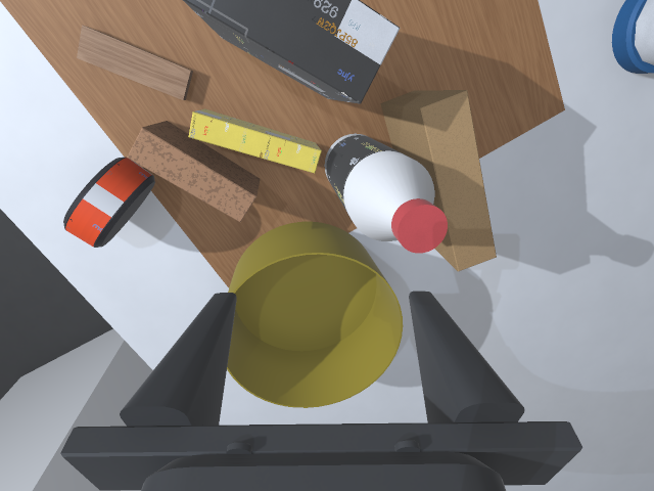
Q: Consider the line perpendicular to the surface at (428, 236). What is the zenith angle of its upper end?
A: 0°
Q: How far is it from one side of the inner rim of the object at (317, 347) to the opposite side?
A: 18 centimetres
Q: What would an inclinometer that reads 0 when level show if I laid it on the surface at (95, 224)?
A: 6°
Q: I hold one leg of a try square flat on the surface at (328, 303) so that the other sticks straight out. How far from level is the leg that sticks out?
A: 90°
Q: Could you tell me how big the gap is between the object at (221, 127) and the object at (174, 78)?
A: 2 centimetres
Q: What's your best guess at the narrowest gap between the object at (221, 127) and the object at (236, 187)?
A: 1 centimetre
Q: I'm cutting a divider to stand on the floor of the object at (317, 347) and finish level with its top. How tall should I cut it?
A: 9 centimetres
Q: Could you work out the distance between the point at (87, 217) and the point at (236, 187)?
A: 12 centimetres
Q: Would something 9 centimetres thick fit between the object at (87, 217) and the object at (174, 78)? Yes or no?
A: No
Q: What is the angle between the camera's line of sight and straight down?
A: 24°
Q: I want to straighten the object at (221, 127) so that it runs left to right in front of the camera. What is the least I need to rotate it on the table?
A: 17°
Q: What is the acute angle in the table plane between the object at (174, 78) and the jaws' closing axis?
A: 22°
